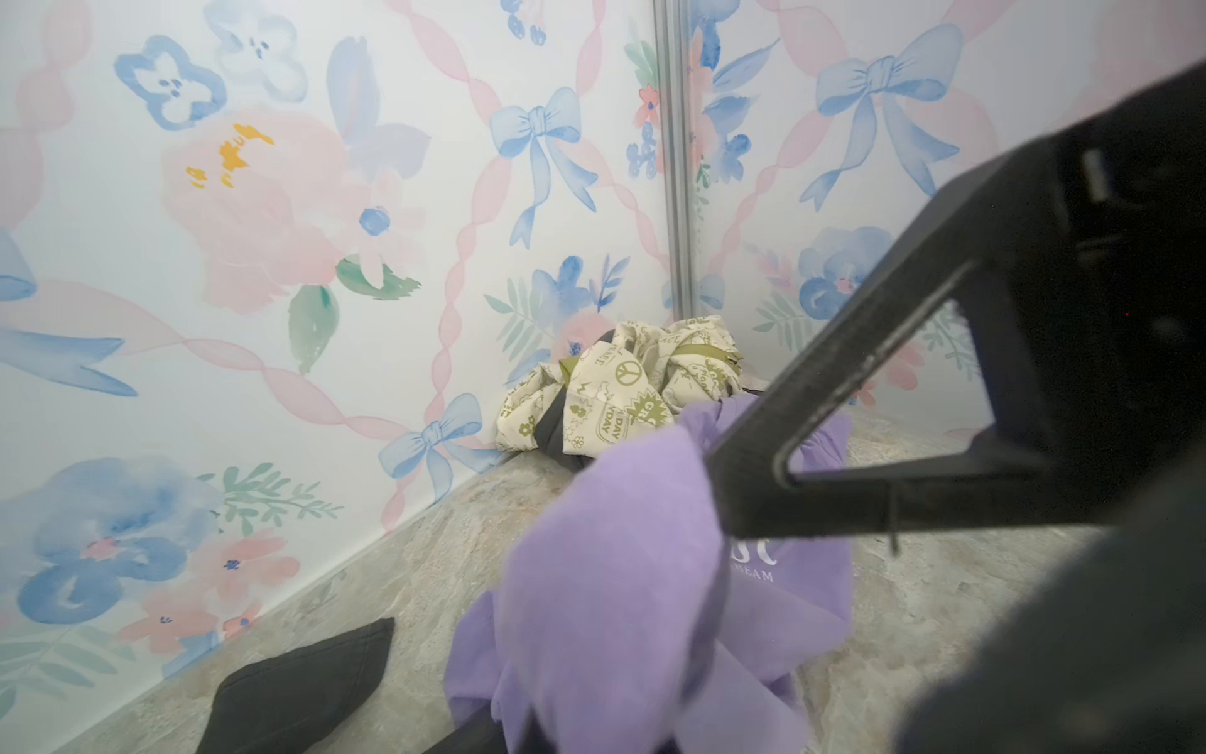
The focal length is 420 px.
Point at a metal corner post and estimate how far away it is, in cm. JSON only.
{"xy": [672, 29], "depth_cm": 61.6}
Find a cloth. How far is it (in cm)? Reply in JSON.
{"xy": [630, 383], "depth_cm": 47.7}
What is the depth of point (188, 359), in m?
0.39
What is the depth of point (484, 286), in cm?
56.3
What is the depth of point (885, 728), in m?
0.30
